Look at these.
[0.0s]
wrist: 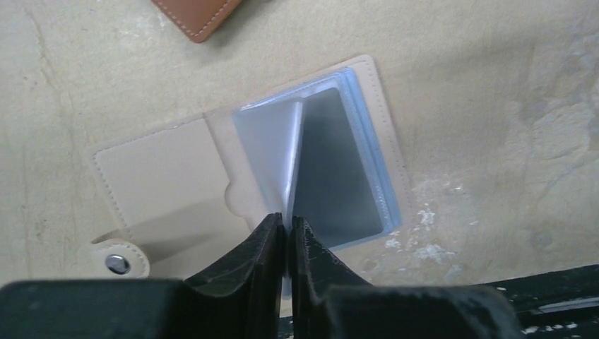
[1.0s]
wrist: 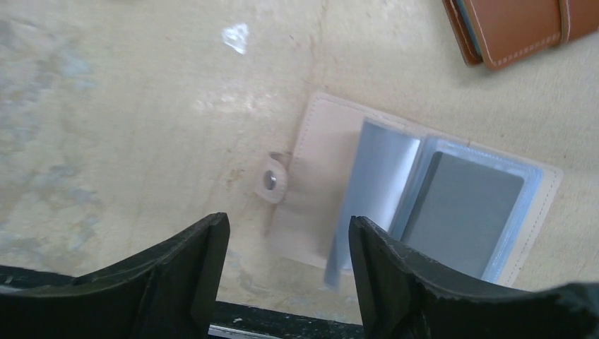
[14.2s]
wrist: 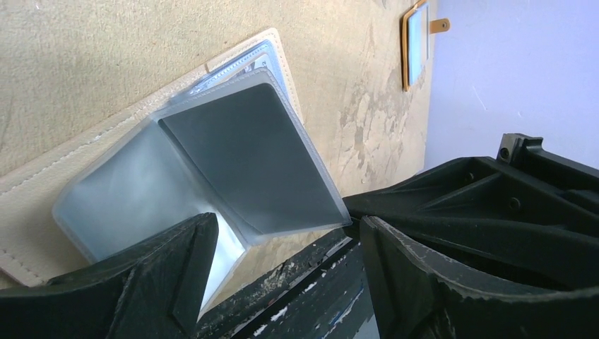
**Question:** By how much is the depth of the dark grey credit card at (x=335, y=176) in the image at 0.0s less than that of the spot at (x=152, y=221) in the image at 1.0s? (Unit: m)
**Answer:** 0.028

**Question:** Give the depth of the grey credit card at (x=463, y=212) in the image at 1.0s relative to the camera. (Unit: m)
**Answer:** 0.184

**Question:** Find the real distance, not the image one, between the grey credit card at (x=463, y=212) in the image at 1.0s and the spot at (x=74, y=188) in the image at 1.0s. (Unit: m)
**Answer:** 0.258

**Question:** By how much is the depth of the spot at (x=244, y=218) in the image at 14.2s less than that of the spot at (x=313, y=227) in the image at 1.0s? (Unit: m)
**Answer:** 0.041

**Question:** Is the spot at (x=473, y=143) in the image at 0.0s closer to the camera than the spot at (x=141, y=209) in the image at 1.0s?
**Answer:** yes

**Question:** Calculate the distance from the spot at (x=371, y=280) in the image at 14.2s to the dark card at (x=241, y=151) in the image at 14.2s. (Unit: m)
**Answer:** 0.078

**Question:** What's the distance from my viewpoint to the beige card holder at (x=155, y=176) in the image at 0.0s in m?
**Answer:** 0.187

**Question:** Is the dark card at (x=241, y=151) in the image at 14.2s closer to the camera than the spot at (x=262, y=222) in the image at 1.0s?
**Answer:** yes

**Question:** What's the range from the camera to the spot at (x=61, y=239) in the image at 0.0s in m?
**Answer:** 0.196

